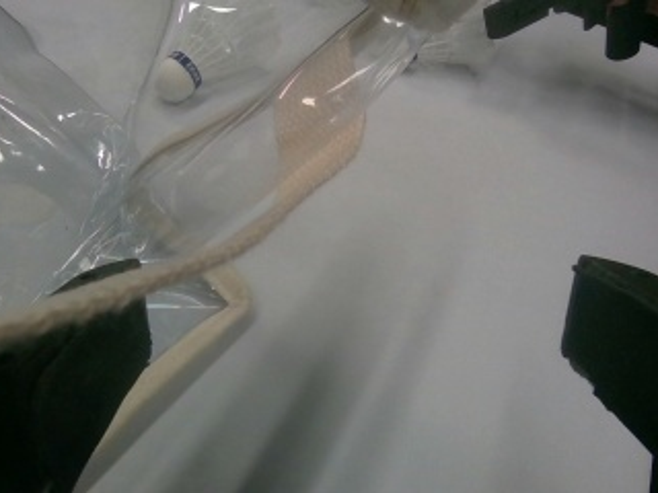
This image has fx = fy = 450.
Estimate depth: the spot at pixel column 605, row 165.

~31.1 cm

What's the camera depth reading for the spot at pixel column 288, row 216?

~21.3 cm

depth from camera for the spot at pixel column 40, row 56

~26.1 cm

Now determine: the spot at pixel column 461, row 93 or the spot at pixel column 560, row 368, which is farther from the camera?

the spot at pixel column 461, row 93

Which one is more in the foreground, the spot at pixel column 473, row 134 or the spot at pixel column 103, row 157?

the spot at pixel column 103, row 157

